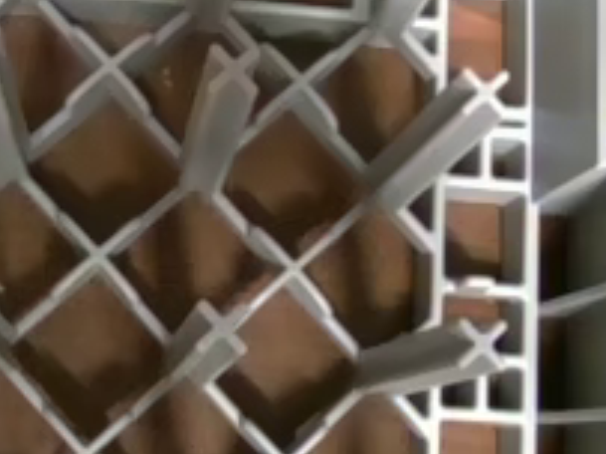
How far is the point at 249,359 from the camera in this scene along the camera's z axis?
27.9cm

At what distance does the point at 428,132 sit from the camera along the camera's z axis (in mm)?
236

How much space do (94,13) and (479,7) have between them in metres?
0.118

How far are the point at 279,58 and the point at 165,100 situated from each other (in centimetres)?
3.5

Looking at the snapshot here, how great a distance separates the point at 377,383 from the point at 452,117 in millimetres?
75

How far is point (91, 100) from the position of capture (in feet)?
0.912

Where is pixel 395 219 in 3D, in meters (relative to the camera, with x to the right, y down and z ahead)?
(0.026, -0.001, 0.289)

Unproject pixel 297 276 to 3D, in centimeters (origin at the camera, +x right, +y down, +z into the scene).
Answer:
(-0.2, 1.4, 27.0)

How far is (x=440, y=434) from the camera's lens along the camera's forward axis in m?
0.286

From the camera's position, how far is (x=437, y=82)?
11.82 inches

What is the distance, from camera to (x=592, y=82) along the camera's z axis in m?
0.269

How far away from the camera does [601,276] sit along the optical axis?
10.68 inches

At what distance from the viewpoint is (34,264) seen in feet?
0.891

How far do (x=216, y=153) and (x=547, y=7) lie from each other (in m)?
0.114

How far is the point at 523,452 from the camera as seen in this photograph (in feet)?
0.918

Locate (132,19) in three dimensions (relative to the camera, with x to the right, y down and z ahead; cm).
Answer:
(-5.0, -6.0, 28.9)
